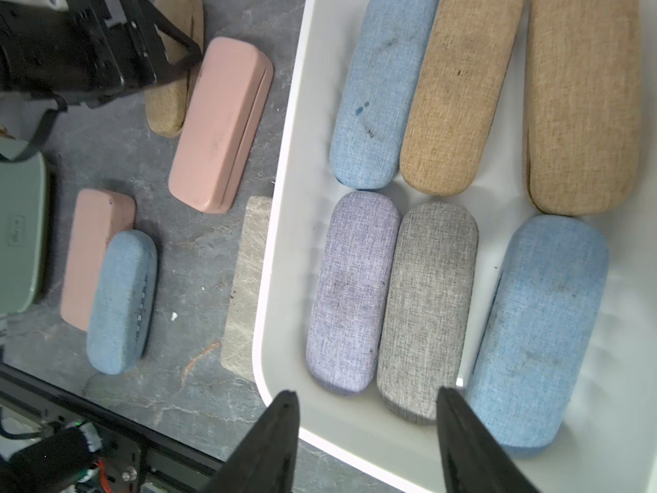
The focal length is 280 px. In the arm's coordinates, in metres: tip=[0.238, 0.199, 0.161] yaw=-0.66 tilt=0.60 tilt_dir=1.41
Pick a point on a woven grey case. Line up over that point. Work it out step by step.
Woven grey case: at (428, 300)
Where the gripper would land: (417, 330)
Gap right in the picture ≈ 0.008 m
Gap up in the picture ≈ 0.020 m
Picture right, in the arm's axes = (cos(yaw), sin(yaw)) = (cos(-0.66), sin(-0.66)) = (0.790, -0.613)
Picture up, in the arm's axes = (-sin(yaw), cos(yaw)) = (0.613, 0.790)
Move = gap right × picture right + gap up × picture up = 0.008 × (0.790, -0.613) + 0.020 × (0.613, 0.790) = (0.019, 0.011) m
Target = tip + move = (0.238, 0.199) + (0.019, 0.011) = (0.257, 0.210) m
Length of the move = √(0.019² + 0.011²) = 0.022 m
Already lined up (within 0.02 m)? 0.022 ≥ 0.02, so no
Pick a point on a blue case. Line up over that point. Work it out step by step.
Blue case: at (554, 269)
Where the gripper would land: (417, 330)
Gap right in the picture ≈ 0.088 m
Gap up in the picture ≈ 0.042 m
Picture right, in the arm's axes = (cos(yaw), sin(yaw)) = (cos(-0.66), sin(-0.66)) = (0.790, -0.613)
Picture up, in the arm's axes = (-sin(yaw), cos(yaw)) = (0.613, 0.790)
Move = gap right × picture right + gap up × picture up = 0.088 × (0.790, -0.613) + 0.042 × (0.613, 0.790) = (0.095, -0.021) m
Target = tip + move = (0.238, 0.199) + (0.095, -0.021) = (0.333, 0.178) m
Length of the move = √(0.095² + (-0.021)²) = 0.097 m
Already lined up (within 0.02 m)? 0.097 ≥ 0.02, so no
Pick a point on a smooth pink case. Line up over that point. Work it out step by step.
Smooth pink case: at (237, 70)
Where the gripper would land: (417, 330)
Gap right in the picture ≈ -0.175 m
Gap up in the picture ≈ 0.220 m
Picture right, in the arm's axes = (cos(yaw), sin(yaw)) = (cos(-0.66), sin(-0.66)) = (0.790, -0.613)
Picture up, in the arm's axes = (-sin(yaw), cos(yaw)) = (0.613, 0.790)
Move = gap right × picture right + gap up × picture up = -0.175 × (0.790, -0.613) + 0.220 × (0.613, 0.790) = (-0.003, 0.281) m
Target = tip + move = (0.238, 0.199) + (-0.003, 0.281) = (0.235, 0.480) m
Length of the move = √((-0.003)² + 0.281²) = 0.281 m
Already lined up (within 0.02 m)? 0.281 ≥ 0.02, so no
